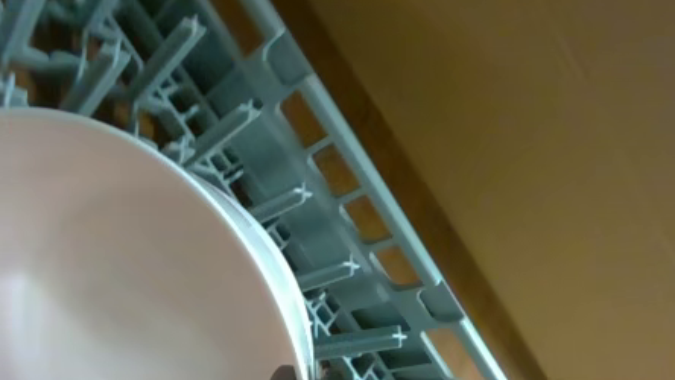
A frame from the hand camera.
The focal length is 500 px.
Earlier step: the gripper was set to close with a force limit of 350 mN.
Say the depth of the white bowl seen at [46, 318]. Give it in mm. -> It's 143 millimeters away.
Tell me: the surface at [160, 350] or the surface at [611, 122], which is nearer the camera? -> Going with the surface at [160, 350].
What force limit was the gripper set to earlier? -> 350 mN
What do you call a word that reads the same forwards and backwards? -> A word that reads the same in both directions is called a palindrome.
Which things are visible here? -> A white bowl-like dish and a grey-green plastic rack
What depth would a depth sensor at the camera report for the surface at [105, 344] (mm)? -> It's 147 millimeters away.
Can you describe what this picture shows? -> A close-up, tilted view shows a smooth white round dish resting in a grey-green plastic dish rack with upright prongs, next to a plain brown surface.
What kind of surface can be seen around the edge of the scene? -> A plain brown surface
